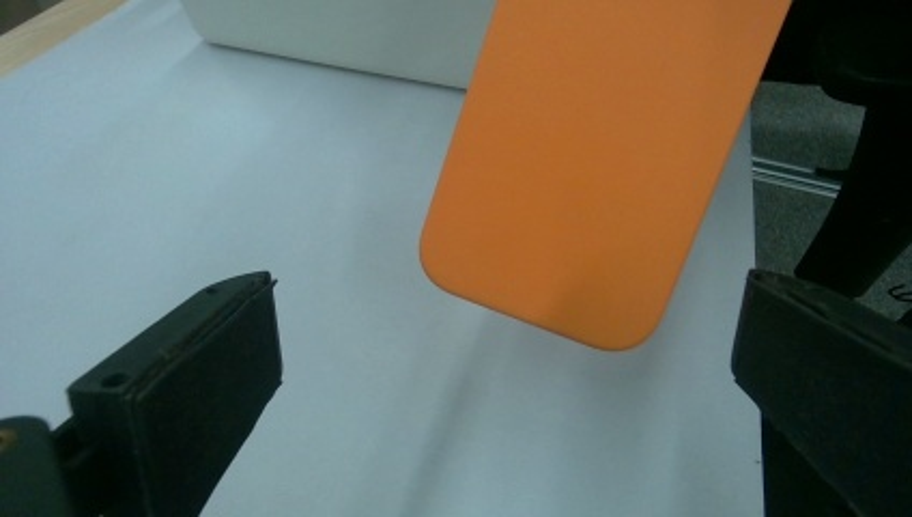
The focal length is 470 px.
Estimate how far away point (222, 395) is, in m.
0.07
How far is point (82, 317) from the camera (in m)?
0.22
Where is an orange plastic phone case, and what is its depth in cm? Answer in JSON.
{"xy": [611, 87], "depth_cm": 12.8}
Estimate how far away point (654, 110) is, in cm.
12.7
